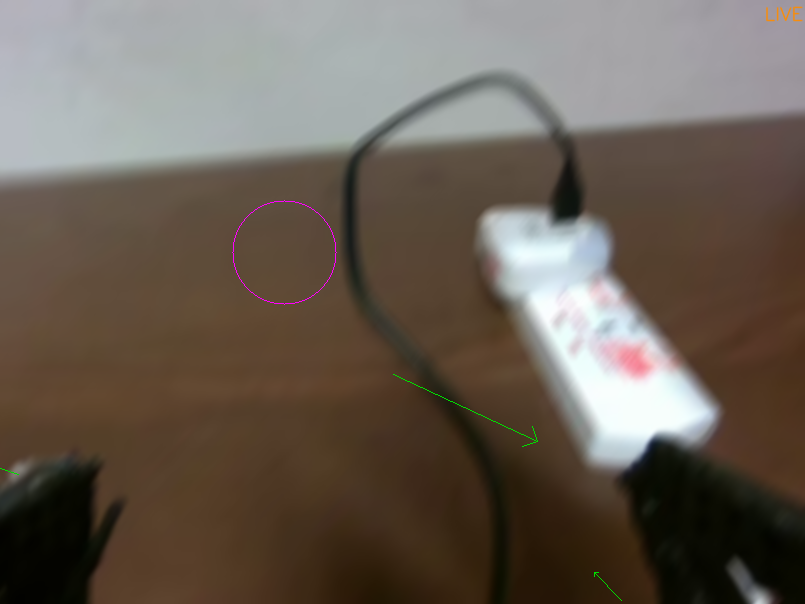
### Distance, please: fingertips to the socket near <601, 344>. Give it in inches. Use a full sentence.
Right now, the socket near <601, 344> is 9.1 inches from the gripper tips.

